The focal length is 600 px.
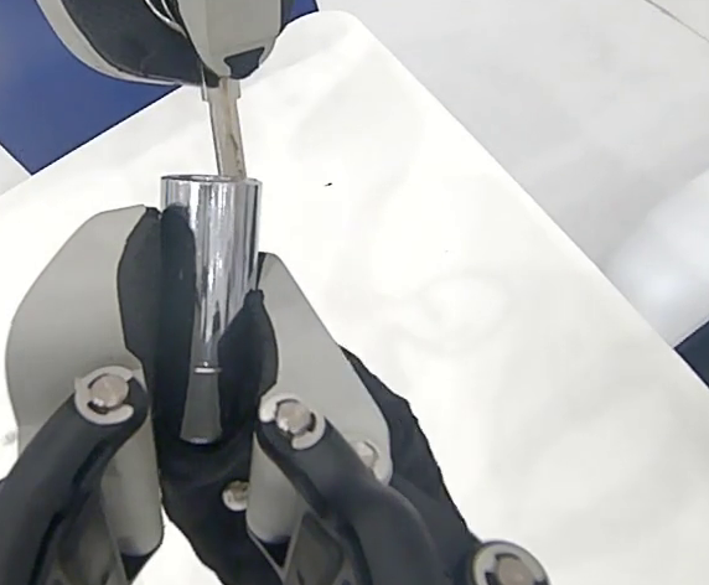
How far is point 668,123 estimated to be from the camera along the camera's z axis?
119.5 cm

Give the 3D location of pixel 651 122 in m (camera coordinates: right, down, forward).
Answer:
(0.536, -0.313, 1.206)

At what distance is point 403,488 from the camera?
87mm

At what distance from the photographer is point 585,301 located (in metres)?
0.422

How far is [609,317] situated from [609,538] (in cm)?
13.2

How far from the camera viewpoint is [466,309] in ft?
1.423

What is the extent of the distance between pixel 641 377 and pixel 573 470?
70 mm

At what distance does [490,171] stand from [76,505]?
45.0cm

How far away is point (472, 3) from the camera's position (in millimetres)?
1443

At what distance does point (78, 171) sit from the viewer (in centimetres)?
57.5

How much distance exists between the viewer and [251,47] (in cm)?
12.5

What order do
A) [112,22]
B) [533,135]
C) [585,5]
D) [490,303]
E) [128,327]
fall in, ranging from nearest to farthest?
[128,327], [112,22], [490,303], [533,135], [585,5]

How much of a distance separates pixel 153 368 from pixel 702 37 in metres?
1.456

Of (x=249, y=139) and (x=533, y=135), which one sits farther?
(x=533, y=135)

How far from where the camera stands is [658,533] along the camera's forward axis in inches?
14.08

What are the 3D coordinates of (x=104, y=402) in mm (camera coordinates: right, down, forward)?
(-34, 15, 76)

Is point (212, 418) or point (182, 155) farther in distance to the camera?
point (182, 155)
